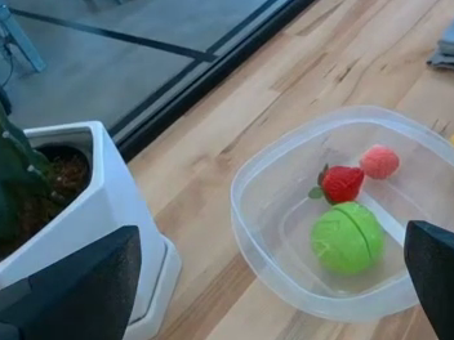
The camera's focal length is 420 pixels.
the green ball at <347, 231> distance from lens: 29.2 cm
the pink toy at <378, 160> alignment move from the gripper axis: right by 11.5 cm / down by 6.0 cm
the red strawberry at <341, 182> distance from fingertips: 24.8 cm
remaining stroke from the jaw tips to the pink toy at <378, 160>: 24.5 cm
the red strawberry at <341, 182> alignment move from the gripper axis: right by 7.9 cm / down by 7.2 cm
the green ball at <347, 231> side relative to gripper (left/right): right
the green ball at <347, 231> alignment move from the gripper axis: right by 7.0 cm / down by 8.5 cm
